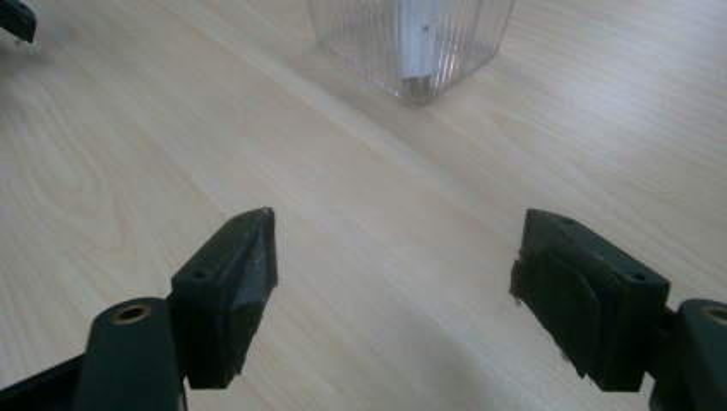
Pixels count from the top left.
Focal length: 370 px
Prompt: Any idea how far the spot at <462, 384> is from the spot at <364, 206>?
A) 9 cm
B) 16 cm
Response: A

Prompt: How far does the spot at <624, 35> lie from the point of view of this shot?
A) 13 cm
B) 25 cm
Response: B

Prompt: the camera and the spot at <364, 206> more than 30 cm apart?
A) Yes
B) No
Response: B

Prompt: What's the camera depth reading for the spot at <179, 201>?
A) 19 cm
B) 31 cm
C) 12 cm
D) 50 cm
Response: A

